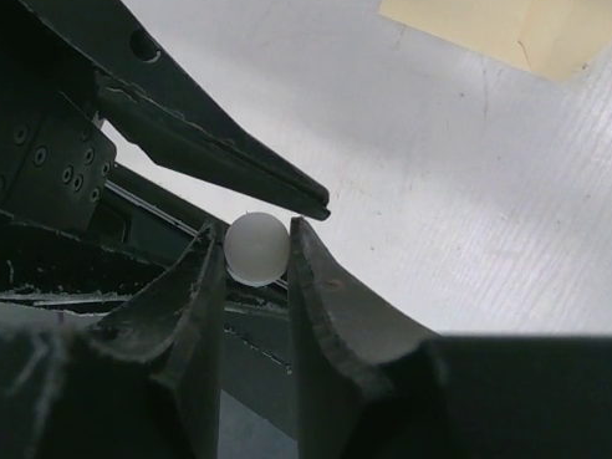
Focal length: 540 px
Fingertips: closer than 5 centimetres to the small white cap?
Yes.
